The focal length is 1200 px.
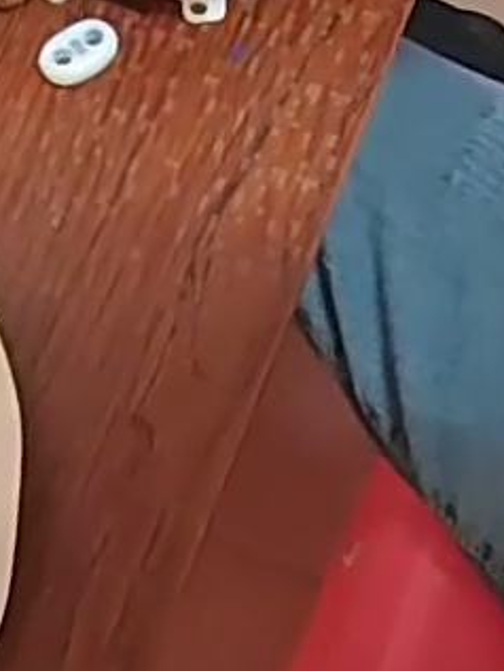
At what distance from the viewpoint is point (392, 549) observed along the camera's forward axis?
522 millimetres

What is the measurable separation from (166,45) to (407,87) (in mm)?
176

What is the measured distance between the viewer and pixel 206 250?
314 millimetres

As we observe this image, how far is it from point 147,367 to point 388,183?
19.5 cm

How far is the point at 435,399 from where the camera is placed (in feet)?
1.516

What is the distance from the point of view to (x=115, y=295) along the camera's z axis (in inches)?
12.14

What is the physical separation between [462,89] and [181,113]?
19.2 centimetres

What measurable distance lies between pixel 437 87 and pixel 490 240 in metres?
0.069

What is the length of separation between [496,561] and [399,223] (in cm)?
13.0

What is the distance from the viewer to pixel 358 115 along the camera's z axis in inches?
12.89

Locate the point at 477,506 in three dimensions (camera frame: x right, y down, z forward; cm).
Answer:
(8.2, 6.2, 46.5)

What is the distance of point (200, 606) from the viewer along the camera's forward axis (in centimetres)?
91.5

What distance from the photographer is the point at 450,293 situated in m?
0.461

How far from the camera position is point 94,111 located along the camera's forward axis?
12.81 inches

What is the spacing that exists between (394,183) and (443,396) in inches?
3.25

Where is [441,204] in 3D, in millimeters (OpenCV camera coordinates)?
(72, -51, 465)

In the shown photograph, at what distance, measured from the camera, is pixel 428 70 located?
1.605ft

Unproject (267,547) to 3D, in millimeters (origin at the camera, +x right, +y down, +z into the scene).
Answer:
(9, 131, 784)
